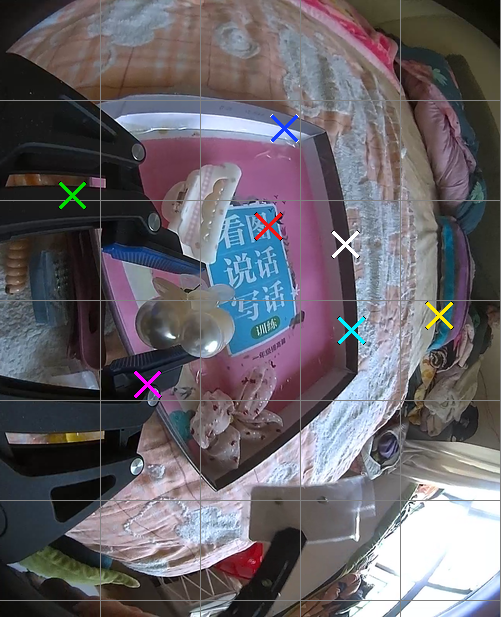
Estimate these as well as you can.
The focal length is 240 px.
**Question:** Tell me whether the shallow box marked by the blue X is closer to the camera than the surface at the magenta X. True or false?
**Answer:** False.

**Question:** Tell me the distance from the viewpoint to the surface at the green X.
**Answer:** 41 millimetres.

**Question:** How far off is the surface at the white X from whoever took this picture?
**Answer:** 241 millimetres.

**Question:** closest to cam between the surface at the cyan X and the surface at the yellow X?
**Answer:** The surface at the cyan X.

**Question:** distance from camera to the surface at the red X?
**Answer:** 208 millimetres.

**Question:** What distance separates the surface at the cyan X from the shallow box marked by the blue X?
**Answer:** 239 millimetres.

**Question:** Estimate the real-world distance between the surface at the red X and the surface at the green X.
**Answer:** 183 millimetres.

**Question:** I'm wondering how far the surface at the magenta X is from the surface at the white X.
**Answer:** 236 millimetres.

